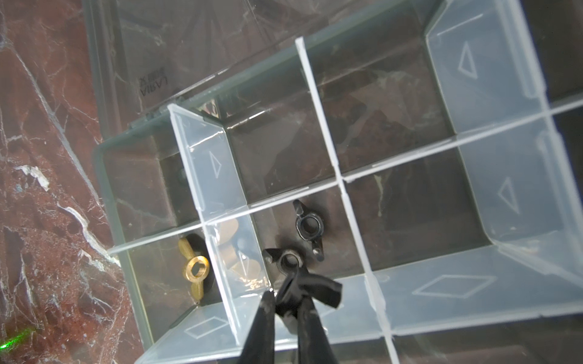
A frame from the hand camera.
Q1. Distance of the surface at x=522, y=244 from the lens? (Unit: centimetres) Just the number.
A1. 9.8

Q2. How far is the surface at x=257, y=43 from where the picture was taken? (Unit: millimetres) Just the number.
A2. 154

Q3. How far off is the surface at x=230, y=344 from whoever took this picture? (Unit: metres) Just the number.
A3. 0.111

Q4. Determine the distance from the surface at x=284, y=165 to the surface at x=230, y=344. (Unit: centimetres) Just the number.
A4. 10.7

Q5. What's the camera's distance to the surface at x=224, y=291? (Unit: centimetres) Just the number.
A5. 10.6

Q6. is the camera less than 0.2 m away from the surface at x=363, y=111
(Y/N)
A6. Y

